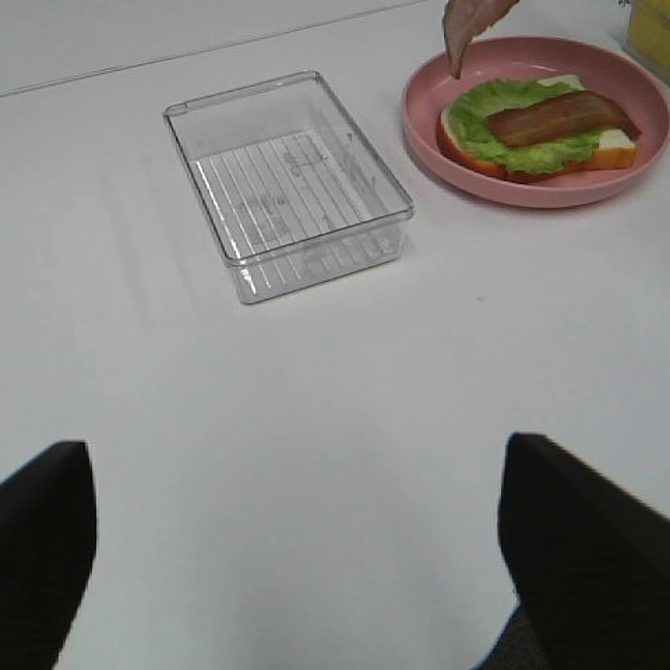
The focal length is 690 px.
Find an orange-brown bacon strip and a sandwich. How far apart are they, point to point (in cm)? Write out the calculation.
Orange-brown bacon strip: at (571, 112), depth ≈ 53.6 cm
Sandwich: at (518, 131), depth ≈ 53.1 cm
Offset across the image ≈ 4.5 cm
Depth offset = 53.6 − 53.1 = 0.5 cm
Straight-line distance = √(offset across the image² + depth offset²) = √(4.5² + 0.5²) = 4.5 cm
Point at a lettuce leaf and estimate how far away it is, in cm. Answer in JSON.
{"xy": [494, 97], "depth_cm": 57.0}
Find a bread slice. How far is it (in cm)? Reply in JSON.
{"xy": [614, 154], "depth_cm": 52.5}
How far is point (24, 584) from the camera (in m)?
0.092
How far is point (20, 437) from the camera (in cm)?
41.4
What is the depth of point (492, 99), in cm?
56.8
